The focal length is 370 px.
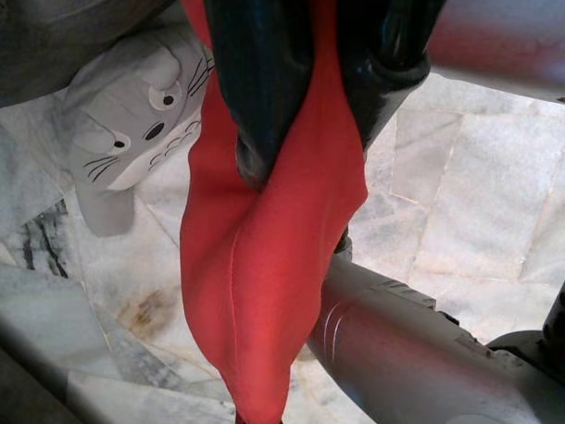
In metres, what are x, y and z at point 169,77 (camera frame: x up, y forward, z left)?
(0.216, 0.588, 0.182)

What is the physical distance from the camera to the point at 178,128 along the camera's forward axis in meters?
0.667

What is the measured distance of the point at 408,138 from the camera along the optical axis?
76.5 centimetres

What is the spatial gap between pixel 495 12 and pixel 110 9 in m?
0.366

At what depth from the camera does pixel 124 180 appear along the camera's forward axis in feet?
2.386

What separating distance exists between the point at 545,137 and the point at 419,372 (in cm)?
74.8

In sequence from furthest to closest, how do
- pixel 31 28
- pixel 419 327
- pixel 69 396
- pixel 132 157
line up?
pixel 69 396
pixel 132 157
pixel 31 28
pixel 419 327

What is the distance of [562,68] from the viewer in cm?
16.6

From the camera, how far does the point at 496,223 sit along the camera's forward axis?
830 mm

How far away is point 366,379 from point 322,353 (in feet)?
0.158

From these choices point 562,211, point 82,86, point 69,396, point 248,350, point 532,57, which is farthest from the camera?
point 69,396

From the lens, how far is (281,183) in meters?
0.061

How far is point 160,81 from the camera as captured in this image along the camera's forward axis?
0.583 m

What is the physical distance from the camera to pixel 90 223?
81.4cm

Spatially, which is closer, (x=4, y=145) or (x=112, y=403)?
(x=4, y=145)

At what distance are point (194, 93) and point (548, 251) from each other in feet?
2.835

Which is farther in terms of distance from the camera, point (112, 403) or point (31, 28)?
point (112, 403)

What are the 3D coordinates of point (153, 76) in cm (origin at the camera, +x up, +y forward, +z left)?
(21.3, 57.4, 20.3)

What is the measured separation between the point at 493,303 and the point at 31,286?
3.724ft

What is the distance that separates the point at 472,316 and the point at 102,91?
95.6 centimetres

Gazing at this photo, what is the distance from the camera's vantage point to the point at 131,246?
85.1 centimetres

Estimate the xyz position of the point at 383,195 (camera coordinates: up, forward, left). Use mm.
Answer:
(35, 807, -224)

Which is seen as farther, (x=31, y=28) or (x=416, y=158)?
(x=416, y=158)
